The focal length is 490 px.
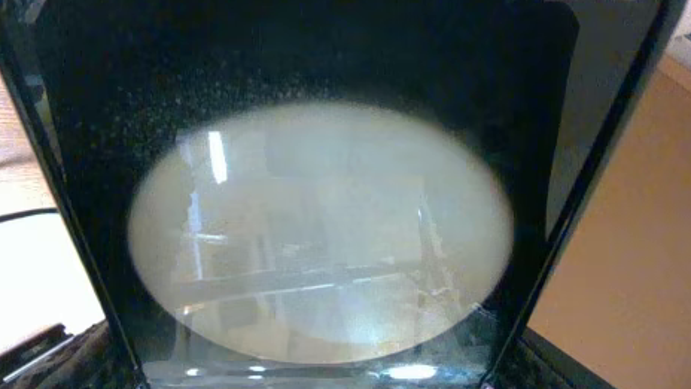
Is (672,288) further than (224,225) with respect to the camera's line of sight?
Yes

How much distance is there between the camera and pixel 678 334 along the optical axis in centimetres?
75.3

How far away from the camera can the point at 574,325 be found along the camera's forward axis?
2.529ft

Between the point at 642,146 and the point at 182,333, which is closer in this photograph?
the point at 182,333

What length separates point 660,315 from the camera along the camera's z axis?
2.474 feet

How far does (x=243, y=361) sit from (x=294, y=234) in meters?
0.03

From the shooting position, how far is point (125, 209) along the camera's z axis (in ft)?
0.21

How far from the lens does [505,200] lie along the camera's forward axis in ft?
0.22

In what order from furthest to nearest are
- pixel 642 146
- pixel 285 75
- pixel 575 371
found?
1. pixel 642 146
2. pixel 575 371
3. pixel 285 75

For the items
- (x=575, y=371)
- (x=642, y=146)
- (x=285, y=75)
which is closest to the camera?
(x=285, y=75)

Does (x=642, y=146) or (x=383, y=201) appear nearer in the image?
(x=383, y=201)

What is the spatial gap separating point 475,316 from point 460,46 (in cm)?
4.7

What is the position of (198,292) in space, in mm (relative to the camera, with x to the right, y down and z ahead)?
(-23, 16, 77)

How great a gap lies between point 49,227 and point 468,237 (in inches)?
14.83

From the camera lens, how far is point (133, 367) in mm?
90

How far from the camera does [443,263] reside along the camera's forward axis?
7.4cm

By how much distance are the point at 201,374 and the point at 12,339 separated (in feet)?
1.53

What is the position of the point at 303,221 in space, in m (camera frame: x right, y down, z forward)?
(-0.006, 0.004, 0.068)

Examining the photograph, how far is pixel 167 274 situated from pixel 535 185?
0.181ft

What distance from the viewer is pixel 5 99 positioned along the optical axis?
0.23m

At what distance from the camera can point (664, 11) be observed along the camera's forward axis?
5.2 cm

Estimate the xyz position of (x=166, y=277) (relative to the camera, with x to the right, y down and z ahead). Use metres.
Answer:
(-0.028, 0.013, 0.074)

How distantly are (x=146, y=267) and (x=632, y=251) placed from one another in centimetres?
82.5
